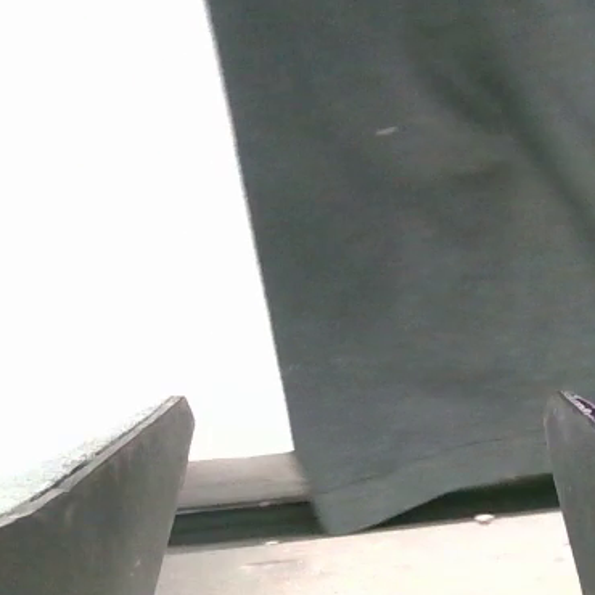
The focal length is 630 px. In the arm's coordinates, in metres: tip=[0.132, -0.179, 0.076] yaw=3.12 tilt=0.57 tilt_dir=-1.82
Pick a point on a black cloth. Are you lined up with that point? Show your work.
Black cloth: pixel (544, 169)
Going straight down, the gripper lands at: (334, 326)
Gap right in the image ≈ 0.069 m
Gap up in the image ≈ 0.050 m
Image right, in the arm's axes = (cos(yaw), sin(yaw)) = (cos(3.12), sin(3.12)) = (-1.000, 0.022)
Image up, in the arm's axes = (-sin(yaw), cos(yaw)) = (-0.022, -1.000)
Move = gap right × image right + gap up × image up = 0.069 × (-1.000, 0.022) + 0.050 × (-0.022, -1.000) = (-0.070, -0.048) m
Goal = tip + move = (0.132, -0.179) + (-0.070, -0.048) = (0.062, -0.227) m
Length of the move = √((-0.070)² + (-0.048)²) = 0.085 m
Lined up (within 0.02 m)? 0.085 ≥ 0.02, so no
